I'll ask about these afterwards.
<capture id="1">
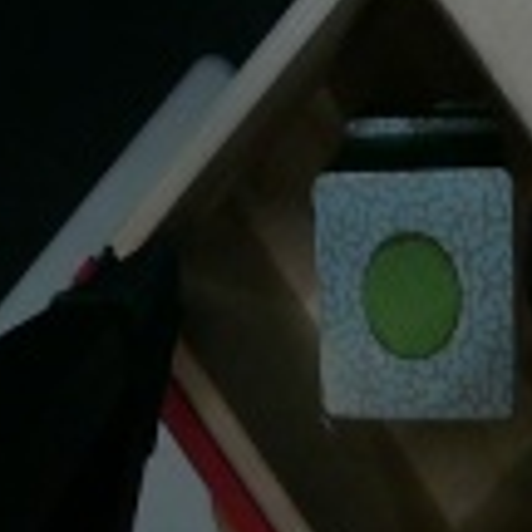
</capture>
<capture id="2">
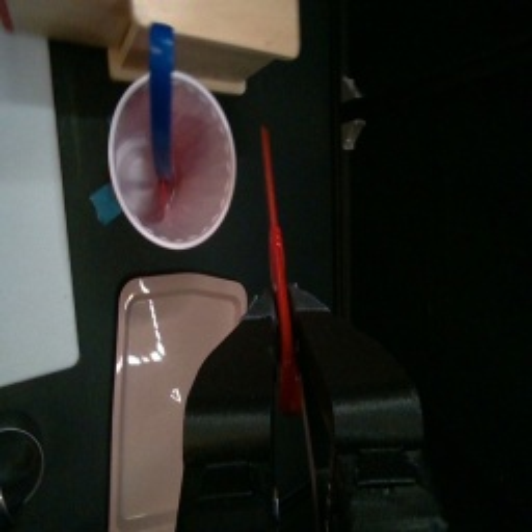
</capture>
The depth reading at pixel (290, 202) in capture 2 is 466 mm.
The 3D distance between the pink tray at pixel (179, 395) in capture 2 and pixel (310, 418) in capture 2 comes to 307 mm.
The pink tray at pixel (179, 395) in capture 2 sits 382 mm from the camera.
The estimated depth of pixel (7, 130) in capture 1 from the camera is 256 mm.
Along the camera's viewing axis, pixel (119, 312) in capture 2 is 347 mm out.
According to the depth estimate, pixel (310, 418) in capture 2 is 109 mm from the camera.
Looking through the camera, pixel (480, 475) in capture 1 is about 234 mm away.
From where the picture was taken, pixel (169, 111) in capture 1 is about 247 mm away.
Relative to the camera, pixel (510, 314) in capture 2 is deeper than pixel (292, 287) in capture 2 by 211 mm.
